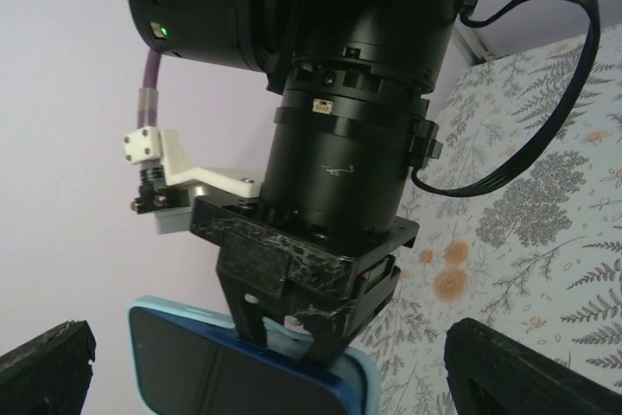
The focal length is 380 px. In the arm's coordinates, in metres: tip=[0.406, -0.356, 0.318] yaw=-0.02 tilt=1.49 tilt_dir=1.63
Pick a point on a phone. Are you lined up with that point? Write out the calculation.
Phone: pixel (206, 372)
Where the gripper would land if it went straight down: below the image
Offset right in the image ≈ -0.083 m
Offset up in the image ≈ 0.050 m
Image right, in the arm's axes = (cos(yaw), sin(yaw)) = (cos(-0.02), sin(-0.02)) = (1.000, -0.020)
Image up, in the arm's axes = (-sin(yaw), cos(yaw)) = (0.020, 1.000)
Move = offset right * image right + offset up * image up = -0.083 * (1.000, -0.020) + 0.050 * (0.020, 1.000) = (-0.082, 0.052) m
New position = tip + move = (0.406, -0.356) + (-0.082, 0.052) = (0.324, -0.304) m
Length of the move = sqrt((-0.082)^2 + 0.052^2) = 0.097 m
Lined up (within 0.02 m)? 0.097 >= 0.02, so no
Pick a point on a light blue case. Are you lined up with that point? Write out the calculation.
Light blue case: pixel (290, 347)
Where the gripper would land if it went straight down: below the image
Offset right in the image ≈ -0.037 m
Offset up in the image ≈ 0.045 m
Image right, in the arm's axes = (cos(yaw), sin(yaw)) = (cos(-0.02), sin(-0.02)) = (1.000, -0.020)
Image up, in the arm's axes = (-sin(yaw), cos(yaw)) = (0.020, 1.000)
Move = offset right * image right + offset up * image up = -0.037 * (1.000, -0.020) + 0.045 * (0.020, 1.000) = (-0.036, 0.046) m
New position = tip + move = (0.406, -0.356) + (-0.036, 0.046) = (0.370, -0.310) m
Length of the move = sqrt((-0.036)^2 + 0.046^2) = 0.058 m
Lined up (within 0.02 m)? 0.058 >= 0.02, so no
